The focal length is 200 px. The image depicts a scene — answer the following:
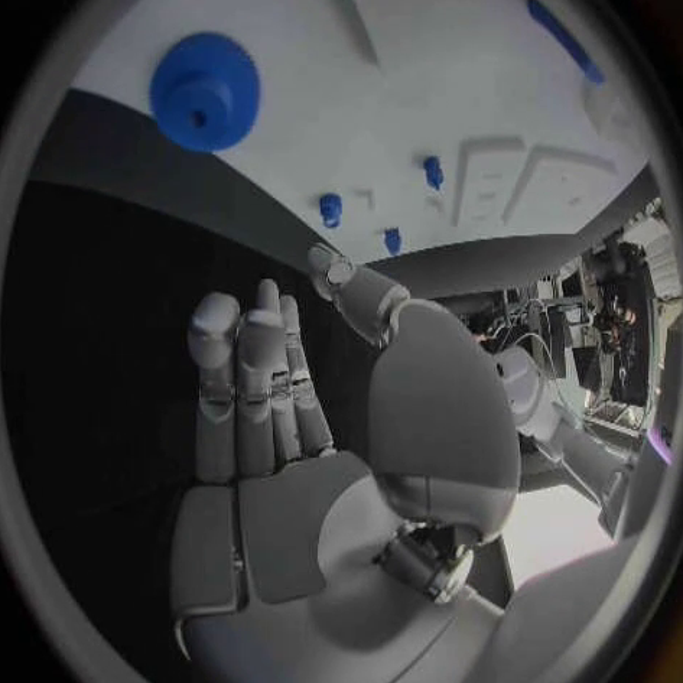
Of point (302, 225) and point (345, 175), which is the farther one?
point (302, 225)

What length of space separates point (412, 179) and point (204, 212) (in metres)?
0.206

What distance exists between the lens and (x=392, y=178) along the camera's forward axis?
0.475 feet

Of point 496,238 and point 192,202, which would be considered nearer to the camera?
point 192,202

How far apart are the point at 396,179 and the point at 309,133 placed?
0.083 metres

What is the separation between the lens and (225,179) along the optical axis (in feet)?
0.411

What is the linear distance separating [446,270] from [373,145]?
353mm

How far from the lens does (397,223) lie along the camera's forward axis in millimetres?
214

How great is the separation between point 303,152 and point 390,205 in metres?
0.104

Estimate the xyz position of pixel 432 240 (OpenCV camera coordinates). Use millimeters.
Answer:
(132, -117, 252)

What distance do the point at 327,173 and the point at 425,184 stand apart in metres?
0.089

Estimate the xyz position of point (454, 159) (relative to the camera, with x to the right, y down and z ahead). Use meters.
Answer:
(0.091, -0.117, 0.116)

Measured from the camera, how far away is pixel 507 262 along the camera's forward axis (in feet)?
1.037

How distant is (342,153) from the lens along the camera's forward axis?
0.120 meters

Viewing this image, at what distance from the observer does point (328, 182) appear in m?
0.147

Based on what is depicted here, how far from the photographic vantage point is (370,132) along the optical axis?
10.2 centimetres

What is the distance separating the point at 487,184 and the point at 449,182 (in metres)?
0.036

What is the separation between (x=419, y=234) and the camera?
24.0cm

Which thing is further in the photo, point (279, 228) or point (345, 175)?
point (279, 228)

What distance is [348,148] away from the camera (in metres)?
0.115

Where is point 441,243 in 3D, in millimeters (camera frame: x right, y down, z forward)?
(151, -119, 260)
